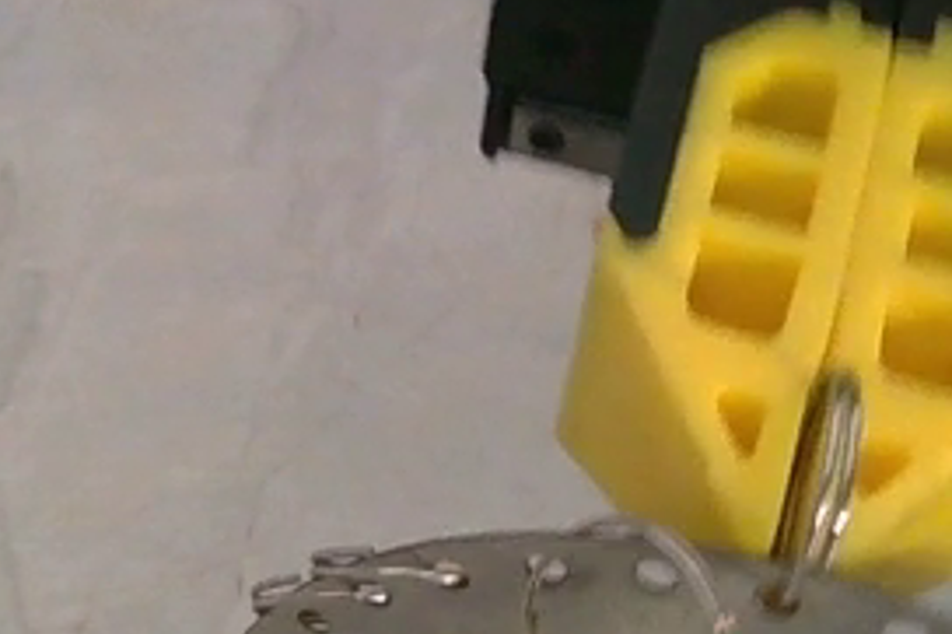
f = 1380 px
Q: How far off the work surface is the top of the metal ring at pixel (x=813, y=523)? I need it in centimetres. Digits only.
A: 27.1
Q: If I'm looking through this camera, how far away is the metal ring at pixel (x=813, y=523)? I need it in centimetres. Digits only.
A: 12.7
